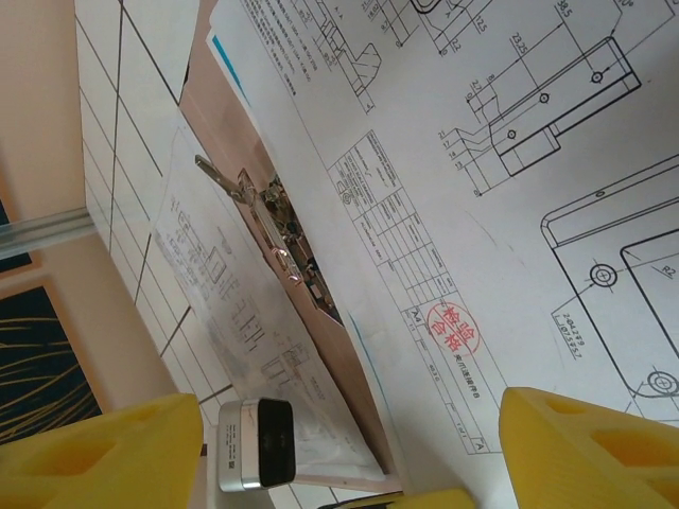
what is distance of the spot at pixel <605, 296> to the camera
13.0 centimetres.

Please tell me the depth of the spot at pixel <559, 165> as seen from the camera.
12.6 centimetres.

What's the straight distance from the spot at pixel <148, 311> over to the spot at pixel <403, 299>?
56.2 centimetres.

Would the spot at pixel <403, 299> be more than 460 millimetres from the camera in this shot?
No.

